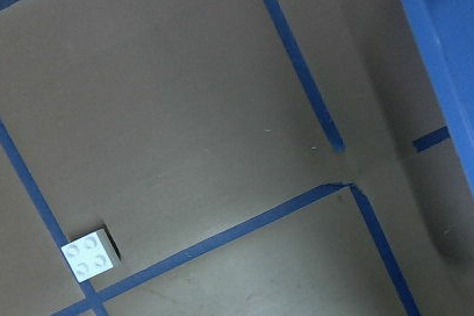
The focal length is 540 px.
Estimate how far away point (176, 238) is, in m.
0.452
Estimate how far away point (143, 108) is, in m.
0.434
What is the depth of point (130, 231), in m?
0.451
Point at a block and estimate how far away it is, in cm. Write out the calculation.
Location: (90, 255)
Opposite edges: (70, 265), (112, 244)
Span in pixels = √((112 − 70)² + (265 − 244)²) = 47 px
Real span ≈ 3.8 cm
Depth = focal length × real span ÷ span in pixels = 540 × 3.8 ÷ 47 = 43.7 cm
